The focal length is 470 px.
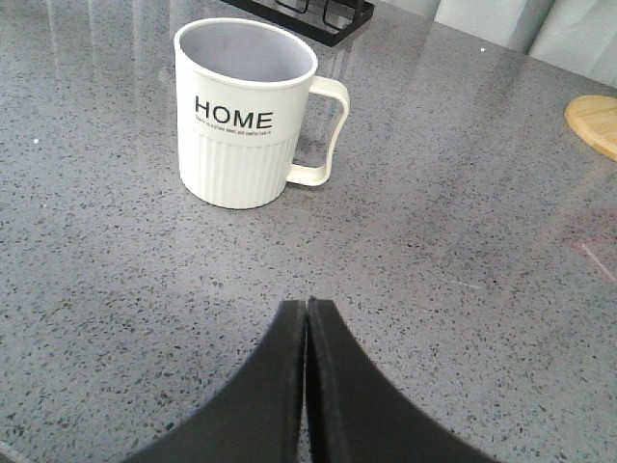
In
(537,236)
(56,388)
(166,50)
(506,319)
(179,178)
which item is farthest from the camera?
(166,50)

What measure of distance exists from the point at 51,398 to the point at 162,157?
7.01 inches

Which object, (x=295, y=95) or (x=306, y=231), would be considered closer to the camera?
(x=295, y=95)

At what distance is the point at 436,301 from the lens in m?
0.295

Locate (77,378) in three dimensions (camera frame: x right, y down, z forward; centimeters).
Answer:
(-10.4, 7.3, 22.0)

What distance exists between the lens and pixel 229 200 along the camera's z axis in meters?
0.309

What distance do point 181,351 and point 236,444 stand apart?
0.191 metres

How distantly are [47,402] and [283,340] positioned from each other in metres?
0.171

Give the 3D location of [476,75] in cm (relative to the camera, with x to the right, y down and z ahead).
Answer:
(19.7, -16.6, 54.8)

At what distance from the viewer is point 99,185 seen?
308mm

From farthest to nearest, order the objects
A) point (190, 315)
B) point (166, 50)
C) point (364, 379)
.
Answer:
point (166, 50) > point (190, 315) > point (364, 379)

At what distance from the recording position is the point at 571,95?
55.8cm

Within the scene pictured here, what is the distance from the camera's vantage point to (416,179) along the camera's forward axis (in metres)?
0.384

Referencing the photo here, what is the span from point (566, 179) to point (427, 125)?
0.430ft

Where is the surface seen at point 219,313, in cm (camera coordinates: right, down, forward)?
(-4.7, 5.0, 25.8)

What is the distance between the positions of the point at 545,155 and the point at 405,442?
45.3 cm

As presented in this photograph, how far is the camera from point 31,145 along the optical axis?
12.69 inches

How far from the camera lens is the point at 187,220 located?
30.2 centimetres

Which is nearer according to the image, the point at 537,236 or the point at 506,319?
the point at 506,319

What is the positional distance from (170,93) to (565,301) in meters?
0.338

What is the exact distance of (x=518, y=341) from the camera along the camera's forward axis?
28.6cm

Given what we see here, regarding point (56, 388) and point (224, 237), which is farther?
point (224, 237)

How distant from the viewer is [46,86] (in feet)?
1.226
